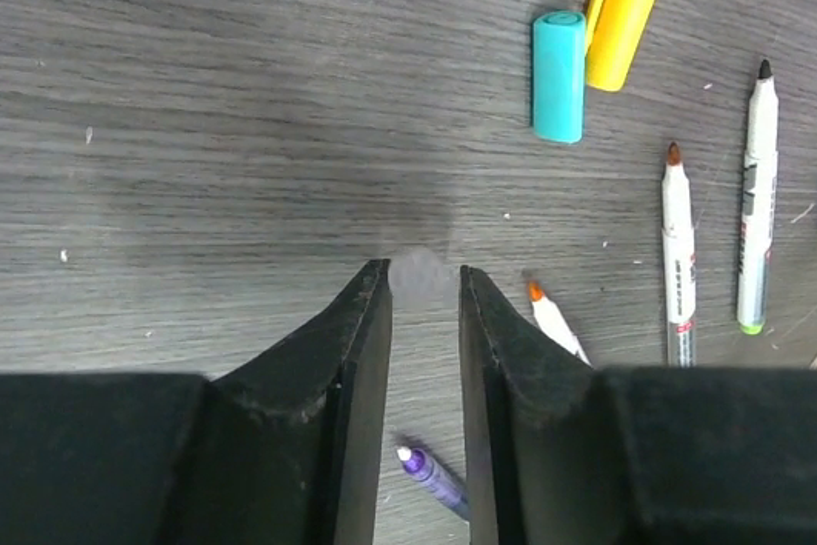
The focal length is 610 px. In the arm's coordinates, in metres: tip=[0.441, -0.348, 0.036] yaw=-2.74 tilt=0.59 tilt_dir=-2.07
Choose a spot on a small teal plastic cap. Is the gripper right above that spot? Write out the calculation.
Small teal plastic cap: pixel (559, 33)
Spot straight below the gripper: (399, 246)
Gap right in the image ≈ 0.036 m
Gap up in the image ≈ 0.054 m
Image right, in the arm's axes = (cos(yaw), sin(yaw)) = (cos(-2.74), sin(-2.74)) = (-0.920, -0.391)
Image up, in the arm's axes = (-sin(yaw), cos(yaw)) = (0.391, -0.920)
Move = gap right · image right + gap up · image up = 0.036 · (-0.920, -0.391) + 0.054 · (0.391, -0.920) = (-0.012, -0.064) m
Goal = tip + move = (0.441, -0.348) + (-0.012, -0.064) = (0.429, -0.412) m
Length of the move = √((-0.012)² + (-0.064)²) = 0.065 m
Lined up (within 0.02 m)? 0.065 ≥ 0.02, so no
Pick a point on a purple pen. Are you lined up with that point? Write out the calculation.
Purple pen: pixel (419, 464)
Spot straight below the gripper: (399, 246)
Gap right in the image ≈ 0.005 m
Gap up in the image ≈ -0.091 m
Image right, in the arm's axes = (cos(yaw), sin(yaw)) = (cos(-2.74), sin(-2.74)) = (-0.920, -0.391)
Image up, in the arm's axes = (-sin(yaw), cos(yaw)) = (0.391, -0.920)
Move = gap right · image right + gap up · image up = 0.005 · (-0.920, -0.391) + (-0.091) · (0.391, -0.920) = (-0.040, 0.082) m
Goal = tip + move = (0.441, -0.348) + (-0.040, 0.082) = (0.401, -0.266) m
Length of the move = √((-0.040)² + 0.082²) = 0.091 m
Lined up (within 0.02 m)? 0.091 ≥ 0.02, so no
